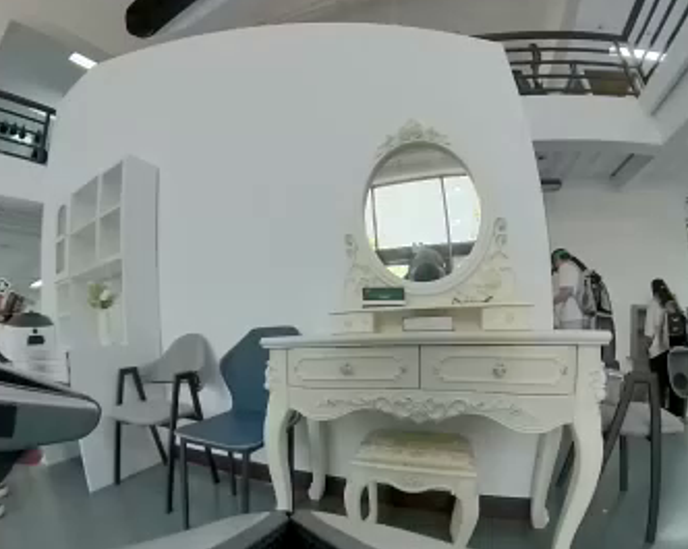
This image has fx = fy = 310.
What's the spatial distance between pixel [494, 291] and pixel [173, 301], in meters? 1.515 m.
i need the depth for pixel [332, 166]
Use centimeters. 132.7 cm.
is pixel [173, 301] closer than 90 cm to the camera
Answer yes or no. No.
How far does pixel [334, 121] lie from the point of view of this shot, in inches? 53.3 in.
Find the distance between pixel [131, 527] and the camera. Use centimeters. 77.2 cm.
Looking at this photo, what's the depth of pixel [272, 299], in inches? 52.5 in.
